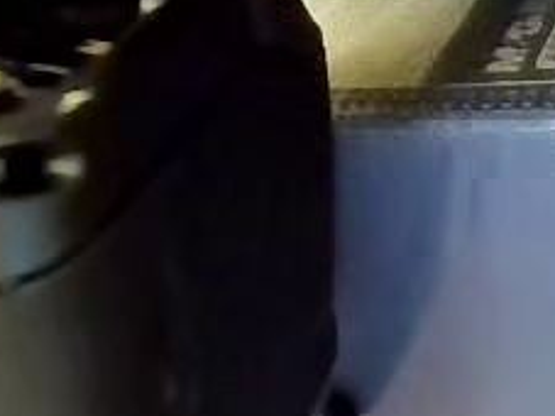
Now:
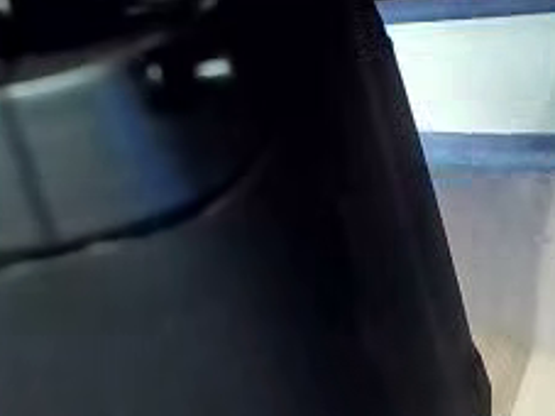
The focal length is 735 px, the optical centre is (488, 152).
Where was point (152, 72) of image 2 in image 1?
on the gripper
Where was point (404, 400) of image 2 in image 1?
on the gripper
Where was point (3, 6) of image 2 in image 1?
on the gripper
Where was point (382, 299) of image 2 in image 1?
on the gripper
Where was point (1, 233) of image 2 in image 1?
on the gripper
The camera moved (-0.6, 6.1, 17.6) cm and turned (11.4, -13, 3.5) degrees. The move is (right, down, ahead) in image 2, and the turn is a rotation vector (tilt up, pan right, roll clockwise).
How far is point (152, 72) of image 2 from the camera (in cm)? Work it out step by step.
In image 1: it moves with the camera, so can't triangulate
Depth by eye ≈ 4.5 cm
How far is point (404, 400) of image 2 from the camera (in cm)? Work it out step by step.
In image 1: it moves with the camera, so can't triangulate
Depth by eye ≈ 6.3 cm
